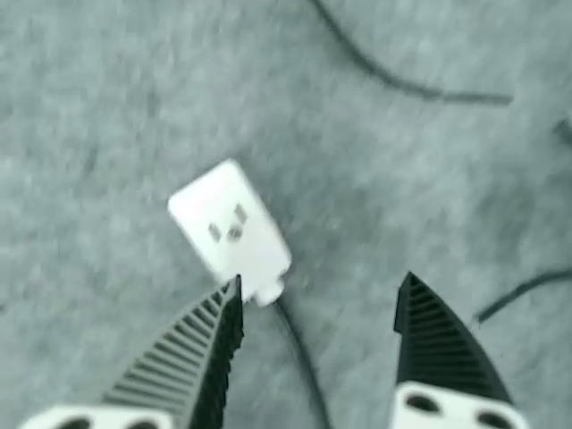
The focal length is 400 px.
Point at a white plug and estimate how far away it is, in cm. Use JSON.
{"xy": [219, 210], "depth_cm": 15.6}
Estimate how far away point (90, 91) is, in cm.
16.4
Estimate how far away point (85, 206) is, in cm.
16.2
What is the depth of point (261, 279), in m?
0.163
